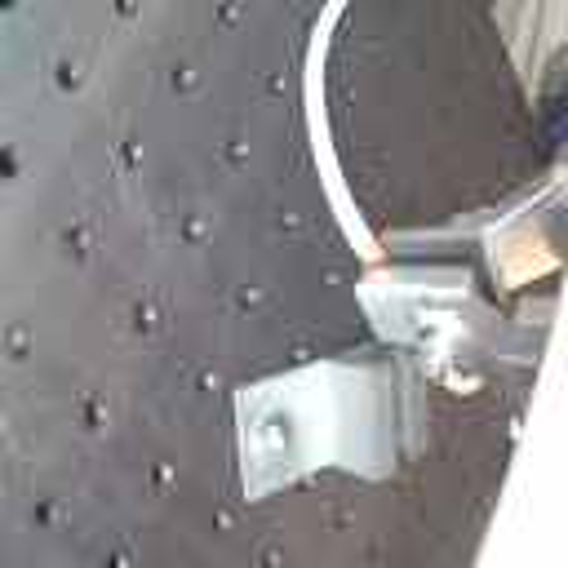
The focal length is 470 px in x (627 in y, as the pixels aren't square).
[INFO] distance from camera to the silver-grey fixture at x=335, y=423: 15.8 cm
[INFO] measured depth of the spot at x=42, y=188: 11.0 cm
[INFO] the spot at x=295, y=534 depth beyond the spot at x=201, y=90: 2.1 cm
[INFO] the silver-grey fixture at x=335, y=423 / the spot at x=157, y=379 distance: 6.2 cm
